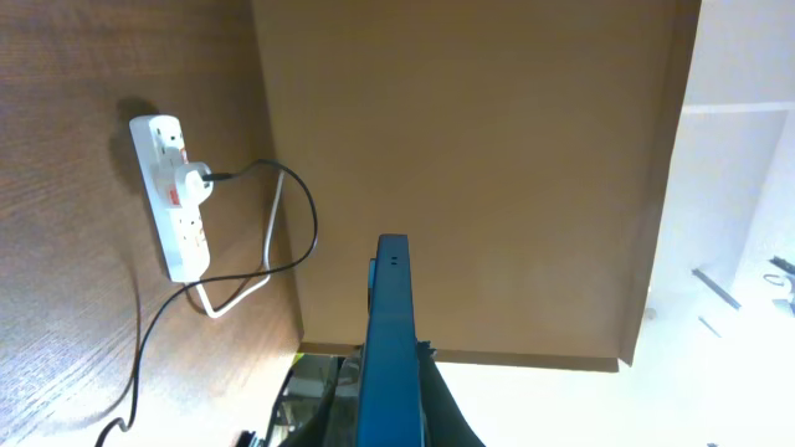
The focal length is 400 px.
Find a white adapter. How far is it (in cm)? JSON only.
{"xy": [178, 190], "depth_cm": 44.9}
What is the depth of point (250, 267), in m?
0.739
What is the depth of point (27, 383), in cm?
32.8
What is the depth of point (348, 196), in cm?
87.8
